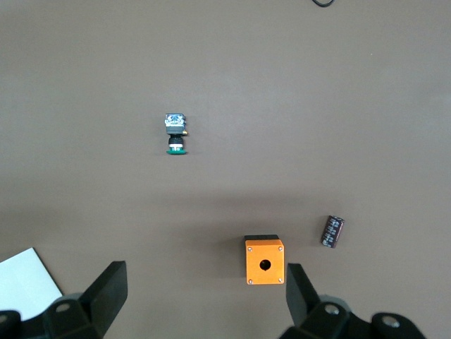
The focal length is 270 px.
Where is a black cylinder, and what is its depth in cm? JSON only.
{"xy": [332, 231], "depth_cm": 55.5}
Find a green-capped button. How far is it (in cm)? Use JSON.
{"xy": [175, 134], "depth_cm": 54.2}
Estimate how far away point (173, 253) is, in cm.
58.4
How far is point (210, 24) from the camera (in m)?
0.54
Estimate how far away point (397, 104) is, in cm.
55.2
